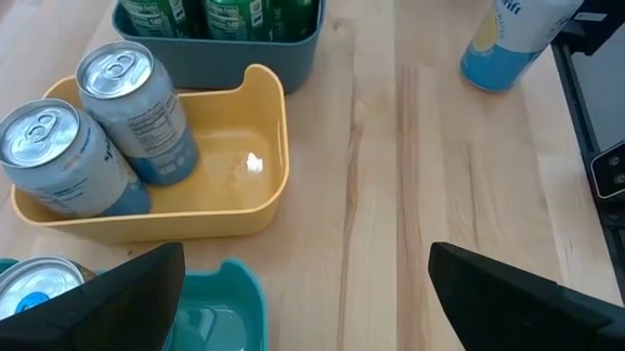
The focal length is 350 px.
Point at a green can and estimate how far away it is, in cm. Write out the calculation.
Pixel: (238, 17)
Edge pixels: (207, 20), (272, 20)
Span in the image = 272 - 207 = 65 px
Actual span ≈ 6.0 cm
Depth = focal length * actual span / span in the image = 350 * 6.0 / 65 = 32.3 cm
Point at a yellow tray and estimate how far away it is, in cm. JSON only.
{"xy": [236, 114], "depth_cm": 35.0}
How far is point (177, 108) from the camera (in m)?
0.281
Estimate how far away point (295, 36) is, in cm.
36.8
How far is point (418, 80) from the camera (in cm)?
40.2
